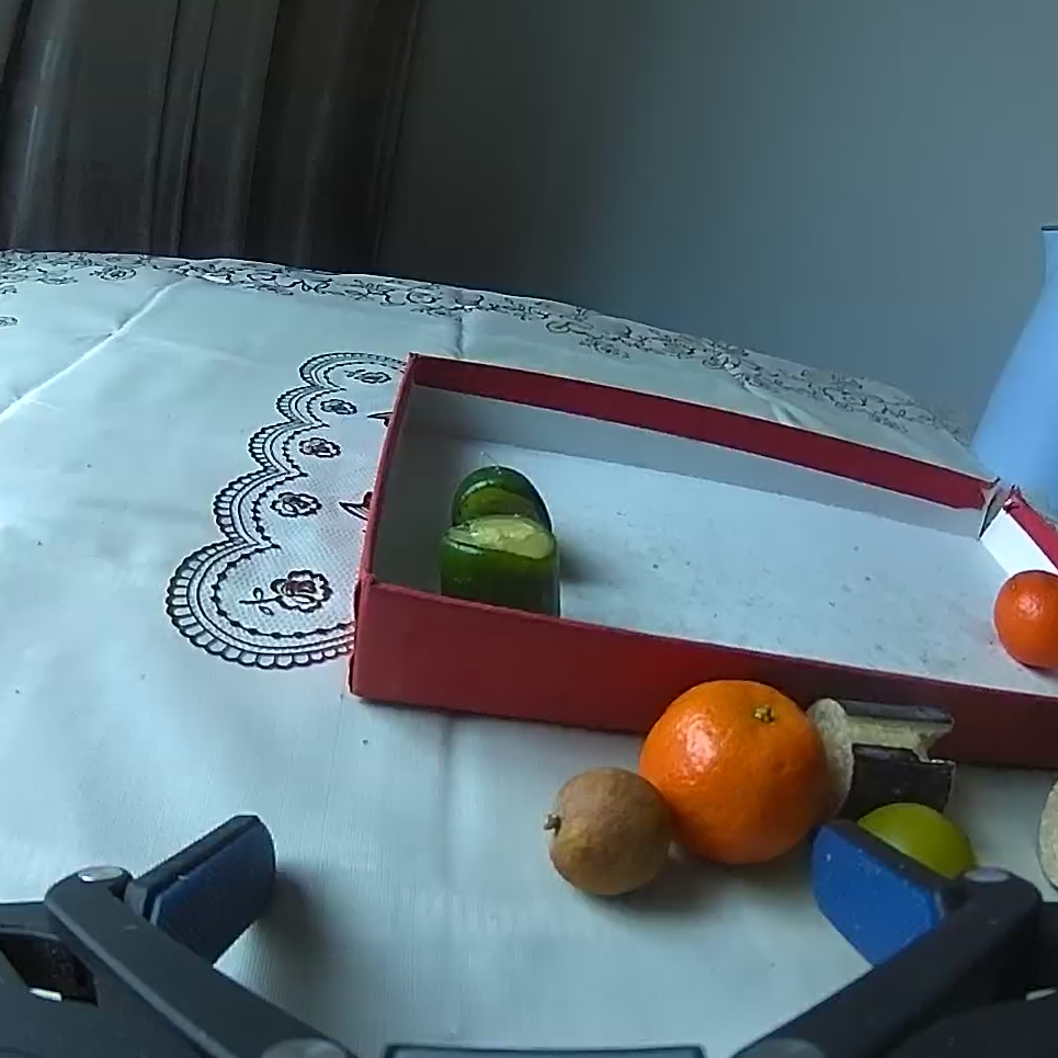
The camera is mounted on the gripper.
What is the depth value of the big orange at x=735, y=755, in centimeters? 16.8 cm
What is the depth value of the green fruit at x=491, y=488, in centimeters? 24.4 cm
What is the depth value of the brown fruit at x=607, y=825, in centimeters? 15.7 cm
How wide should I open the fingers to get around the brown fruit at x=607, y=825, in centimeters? 2.5 cm
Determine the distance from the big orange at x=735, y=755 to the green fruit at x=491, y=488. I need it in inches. 4.6 in
